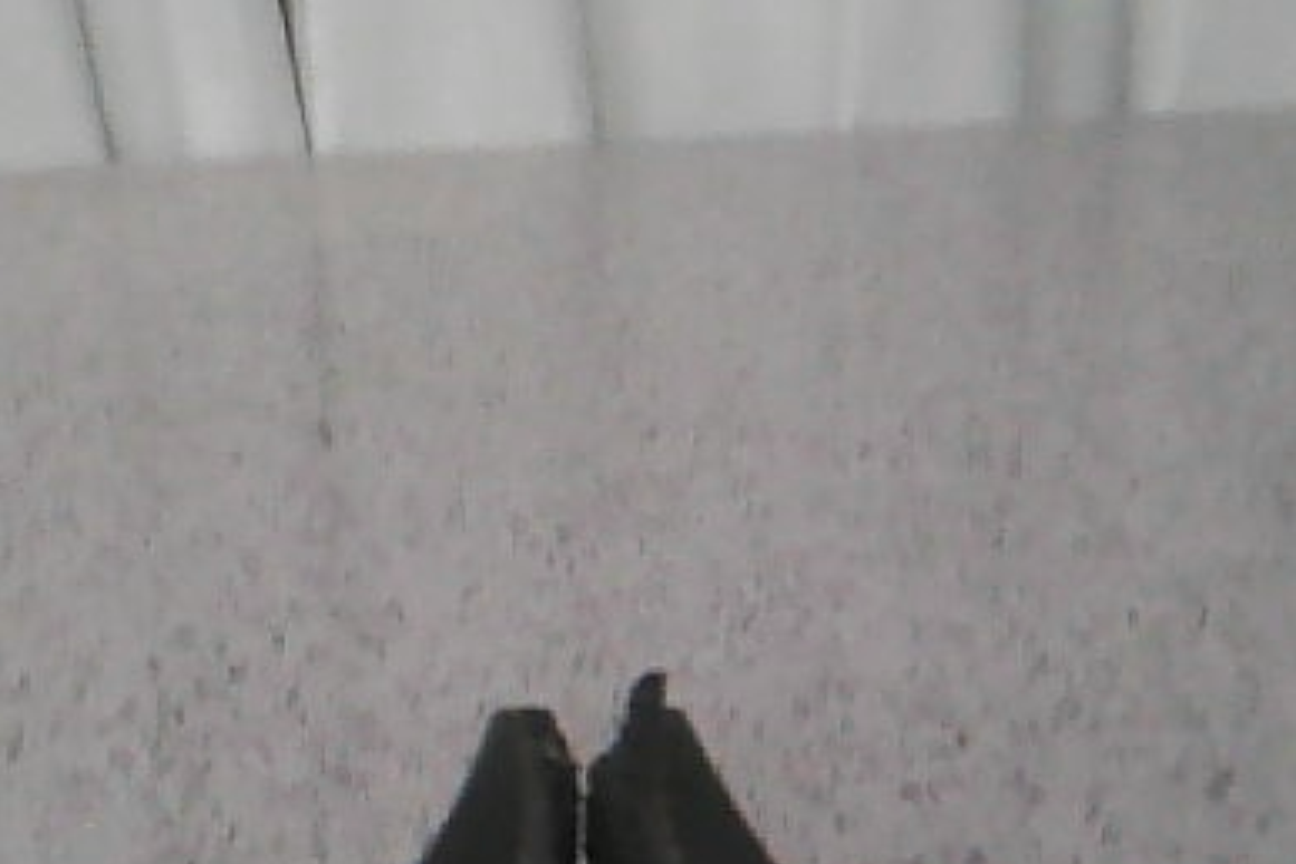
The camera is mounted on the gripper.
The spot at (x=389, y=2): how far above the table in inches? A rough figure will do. 2
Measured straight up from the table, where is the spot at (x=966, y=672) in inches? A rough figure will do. 0
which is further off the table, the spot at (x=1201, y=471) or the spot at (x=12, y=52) spot at (x=12, y=52)
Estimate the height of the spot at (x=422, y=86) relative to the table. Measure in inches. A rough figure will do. 1
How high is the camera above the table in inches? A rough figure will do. 6
